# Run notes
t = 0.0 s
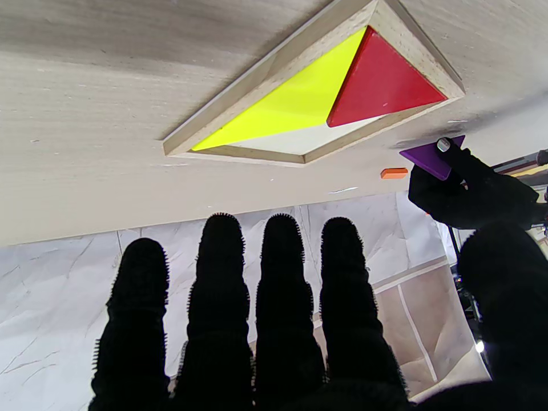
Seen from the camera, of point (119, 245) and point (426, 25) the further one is point (119, 245).
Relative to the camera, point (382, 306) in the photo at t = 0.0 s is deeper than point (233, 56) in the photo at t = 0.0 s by 74.6 cm.
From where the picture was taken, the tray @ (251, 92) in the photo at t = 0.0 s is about 16.6 cm away.
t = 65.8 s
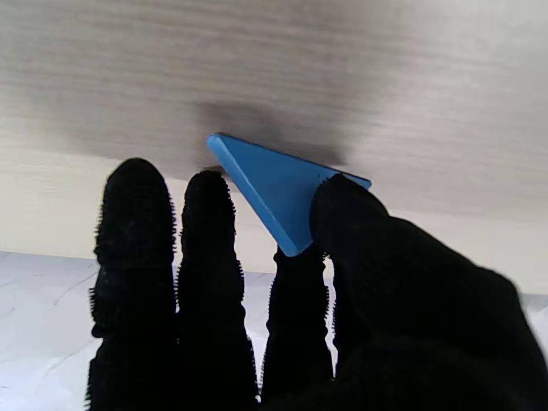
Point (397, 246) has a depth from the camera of 6.0 cm.
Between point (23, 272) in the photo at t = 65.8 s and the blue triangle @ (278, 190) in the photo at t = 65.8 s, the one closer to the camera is the blue triangle @ (278, 190) in the photo at t = 65.8 s.
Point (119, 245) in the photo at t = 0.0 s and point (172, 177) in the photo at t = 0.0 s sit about 31.5 cm from each other.
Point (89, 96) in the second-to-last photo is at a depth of 15.7 cm.
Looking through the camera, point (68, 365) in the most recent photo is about 41.6 cm away.
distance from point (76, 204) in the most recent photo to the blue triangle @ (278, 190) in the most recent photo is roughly 13.4 cm
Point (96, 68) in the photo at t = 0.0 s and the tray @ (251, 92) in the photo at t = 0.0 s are 7.1 cm apart.
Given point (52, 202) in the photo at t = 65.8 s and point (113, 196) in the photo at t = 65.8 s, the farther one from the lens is point (52, 202) in the photo at t = 65.8 s.
